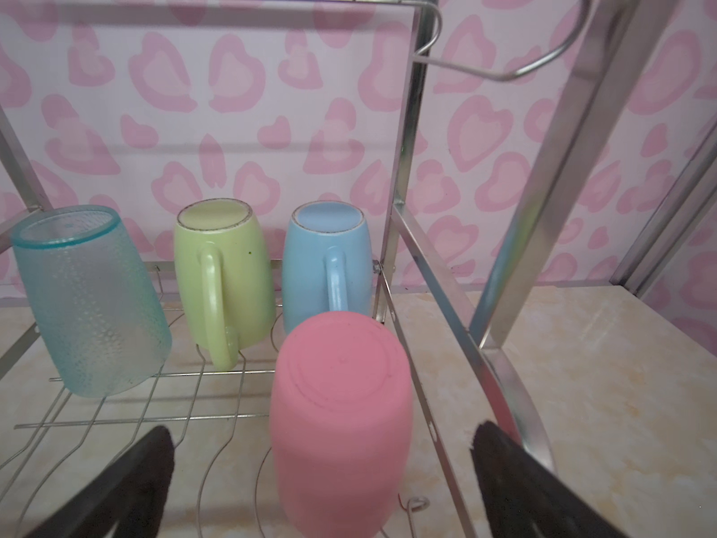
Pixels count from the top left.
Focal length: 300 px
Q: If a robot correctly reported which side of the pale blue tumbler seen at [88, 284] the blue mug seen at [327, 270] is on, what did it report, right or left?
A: Right
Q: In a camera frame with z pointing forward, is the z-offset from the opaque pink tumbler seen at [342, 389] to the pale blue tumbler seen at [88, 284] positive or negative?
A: Positive
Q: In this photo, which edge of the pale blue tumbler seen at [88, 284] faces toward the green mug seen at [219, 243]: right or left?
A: Right
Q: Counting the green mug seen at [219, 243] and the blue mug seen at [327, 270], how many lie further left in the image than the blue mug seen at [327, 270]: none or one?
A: One
